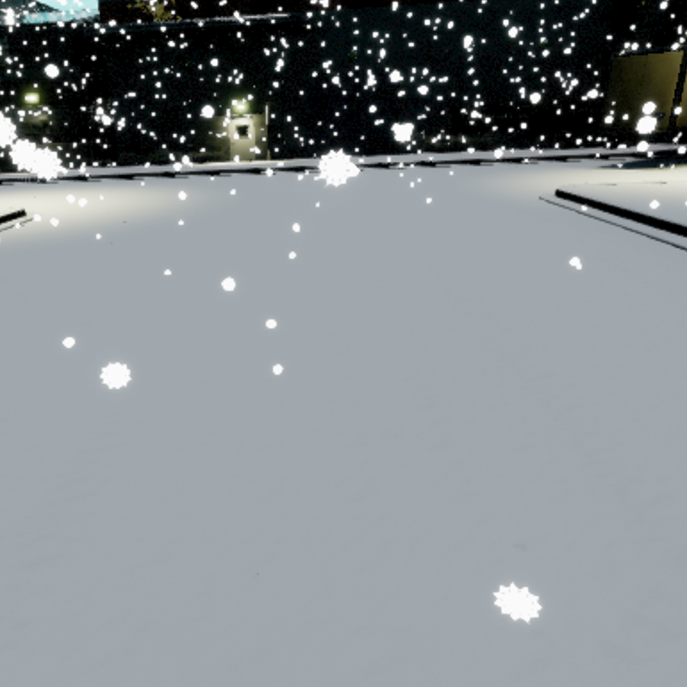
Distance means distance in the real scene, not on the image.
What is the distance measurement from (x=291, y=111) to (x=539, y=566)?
110 ft

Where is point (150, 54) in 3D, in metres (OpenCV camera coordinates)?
(-11.03, -16.32, 31.50)

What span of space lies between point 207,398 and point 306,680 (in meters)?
3.01

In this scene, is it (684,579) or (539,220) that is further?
(539,220)

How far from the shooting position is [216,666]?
101 inches

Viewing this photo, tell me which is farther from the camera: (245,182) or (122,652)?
(245,182)

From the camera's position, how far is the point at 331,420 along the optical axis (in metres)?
4.83

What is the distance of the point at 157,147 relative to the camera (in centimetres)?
3327

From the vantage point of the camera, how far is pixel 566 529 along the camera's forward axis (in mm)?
3629

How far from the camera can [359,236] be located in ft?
40.9

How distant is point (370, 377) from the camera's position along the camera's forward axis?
5643mm

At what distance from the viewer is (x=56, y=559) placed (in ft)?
10.4

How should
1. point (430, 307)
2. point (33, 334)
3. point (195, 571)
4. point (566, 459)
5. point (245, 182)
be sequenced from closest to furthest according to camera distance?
point (195, 571), point (566, 459), point (33, 334), point (430, 307), point (245, 182)

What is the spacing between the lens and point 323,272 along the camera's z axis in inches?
378

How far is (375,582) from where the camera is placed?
124 inches

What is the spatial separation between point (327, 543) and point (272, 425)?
58.7 inches

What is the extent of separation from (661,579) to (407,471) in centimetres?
155

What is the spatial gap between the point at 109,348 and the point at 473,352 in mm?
4052

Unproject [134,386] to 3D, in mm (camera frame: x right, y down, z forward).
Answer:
(-2073, 425, 5381)

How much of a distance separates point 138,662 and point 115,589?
20.8 inches

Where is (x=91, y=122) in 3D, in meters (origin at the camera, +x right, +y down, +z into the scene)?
(-15.09, -13.17, 32.60)

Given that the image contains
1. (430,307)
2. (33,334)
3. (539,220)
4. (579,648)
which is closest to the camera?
(579,648)

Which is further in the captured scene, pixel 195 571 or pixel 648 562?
pixel 648 562
